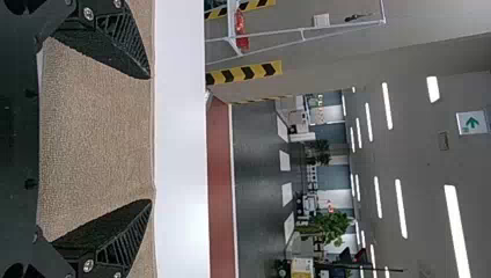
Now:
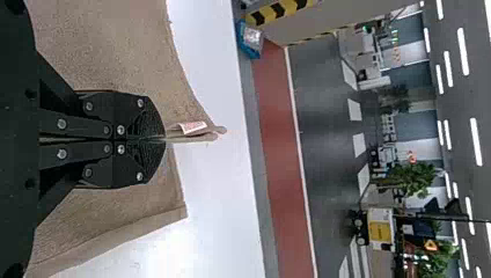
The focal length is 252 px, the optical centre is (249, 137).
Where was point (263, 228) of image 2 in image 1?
out of view
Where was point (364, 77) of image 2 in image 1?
[294, 130]
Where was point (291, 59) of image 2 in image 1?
[233, 114]
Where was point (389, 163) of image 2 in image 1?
[312, 212]
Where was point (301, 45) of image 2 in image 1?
[243, 105]
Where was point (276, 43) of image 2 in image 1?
[222, 100]
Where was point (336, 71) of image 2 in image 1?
[271, 124]
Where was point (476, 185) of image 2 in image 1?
[378, 235]
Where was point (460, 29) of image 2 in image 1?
[366, 103]
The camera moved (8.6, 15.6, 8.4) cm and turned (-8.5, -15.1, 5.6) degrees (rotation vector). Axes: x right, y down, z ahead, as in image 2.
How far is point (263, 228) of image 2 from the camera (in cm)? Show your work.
Match in image 1: out of view, so can't triangulate
Depth ≈ 213.9 cm
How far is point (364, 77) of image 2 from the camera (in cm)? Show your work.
Match in image 1: (294, 130)
Lens distortion: small
Without the rotation = (294, 130) rotated by (8.5, 15.1, -5.6) degrees = (366, 81)
Disparity in y = 81 - 77 = 4 px, too small to triangulate
Depth ≈ 850.3 cm
